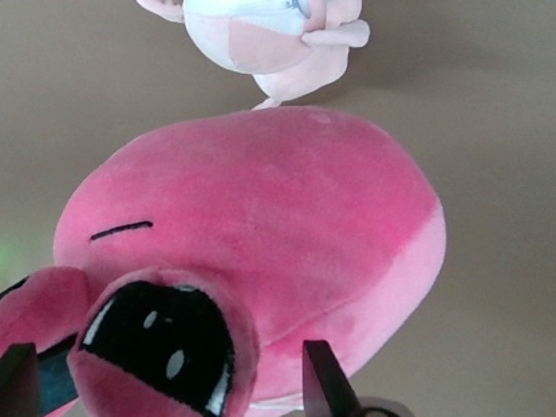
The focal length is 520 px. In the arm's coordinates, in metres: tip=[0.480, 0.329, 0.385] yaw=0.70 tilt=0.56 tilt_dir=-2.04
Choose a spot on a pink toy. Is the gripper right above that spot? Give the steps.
Pink toy: at (237, 237)
Going straight down, the gripper lands at: (170, 355)
Offset right in the picture ≈ 0.007 m
Offset up in the picture ≈ 0.028 m
Picture right, in the arm's axes = (cos(yaw), sin(yaw)) = (cos(0.70), sin(0.70)) = (0.765, 0.644)
Picture up, in the arm's axes = (-sin(yaw), cos(yaw)) = (-0.644, 0.765)
Move = offset right × picture right + offset up × picture up = 0.007 × (0.765, 0.644) + 0.028 × (-0.644, 0.765) = (-0.013, 0.026) m
New position = tip + move = (0.480, 0.329) + (-0.013, 0.026) = (0.467, 0.355) m
Distance to move = √((-0.013)² + 0.026²) = 0.029 m
Lined up (within 0.02 m)? 0.029 ≥ 0.02, so no
